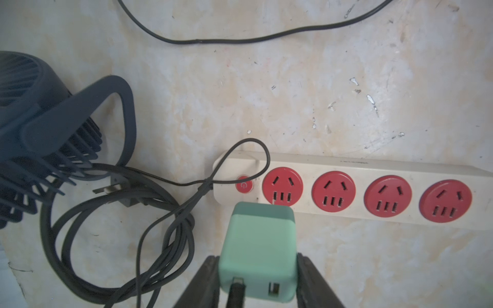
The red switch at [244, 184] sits 7.2 centimetres from the gripper's fingertips.
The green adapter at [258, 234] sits 1.4 centimetres from the gripper's fingertips.
